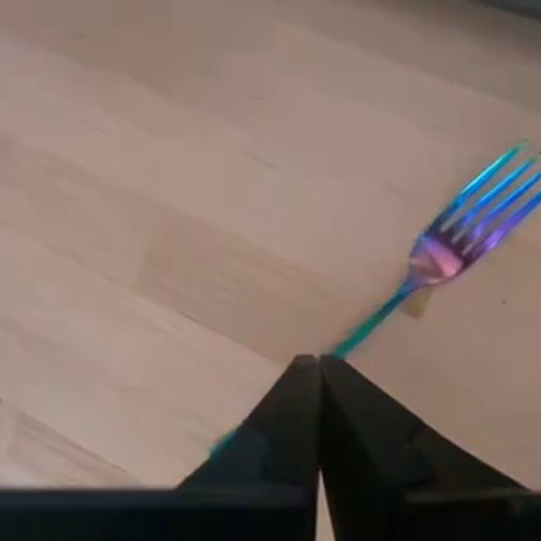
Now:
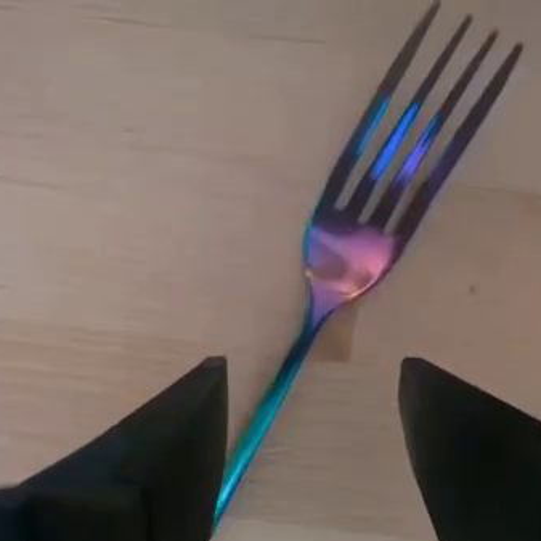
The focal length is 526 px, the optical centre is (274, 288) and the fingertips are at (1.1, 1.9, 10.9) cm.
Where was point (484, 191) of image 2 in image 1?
[530, 247]
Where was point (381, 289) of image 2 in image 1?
[450, 284]
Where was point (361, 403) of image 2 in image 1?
[418, 342]
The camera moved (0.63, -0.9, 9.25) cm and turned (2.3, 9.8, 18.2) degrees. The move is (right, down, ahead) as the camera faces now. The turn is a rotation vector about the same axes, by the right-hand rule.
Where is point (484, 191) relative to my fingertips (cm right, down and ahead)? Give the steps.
Match in image 1: (530, 247)
Lens distortion: small
Corrected for the turn = (530, 247) rotated by (-2.3, -9.8, -18.2) degrees = (407, 211)
Disparity in x = 407 - 484 = -77 px
Pixels from centre = 407 - 274 = 133 px
Depth = (focal length * move right - pixels from centre * move ahead) / disparity = (526 * 0.63 - 133 * 9.25) / (-77) = (331.38 - 1230.25) / (-77) = -898.87 / (-77) = 11.7 cm
Right of the camera = (x - centre x) * depth / focal length = (484 - 274) * 11.7 / 526 = 4.7 cm
Down from the camera = (y - centre y) * depth / focal length = (191 - 288) * 11.7 / 526 = -2.2 cm
Offset = (right, down, depth) - fingertips = (4.7, -2.2, 11.7) - (1.1, 1.9, 10.9) = (3.6, -4.1, 0.8) cm
Is that point where the fingertips would close? no
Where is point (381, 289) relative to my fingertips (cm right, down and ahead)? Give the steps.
Match in image 1: (450, 284)
Lens distortion: small
Corrected for the turn = (450, 284) rotated by (-2.3, -9.8, -18.2) degrees = (349, 266)
Disparity in x = 349 - 381 = -32 px
Pixels from centre = 349 - 274 = 75 px
Depth = (focal length * move right - pixels from centre * move ahead) / disparity = (526 * 0.63 - 75 * 9.25) / (-32) = (331.38 - 693.75) / (-32) = -362.37 / (-32) = 11.3 cm
Right of the camera = (x - centre x) * depth / focal length = (381 - 274) * 11.3 / 526 = 2.3 cm
Down from the camera = (y - centre y) * depth / focal length = (289 - 288) * 11.3 / 526 = 0.0 cm
Offset = (right, down, depth) - fingertips = (2.3, 0.0, 11.3) - (1.1, 1.9, 10.9) = (1.2, -1.9, 0.4) cm
Is that point where the fingertips would close? maybe
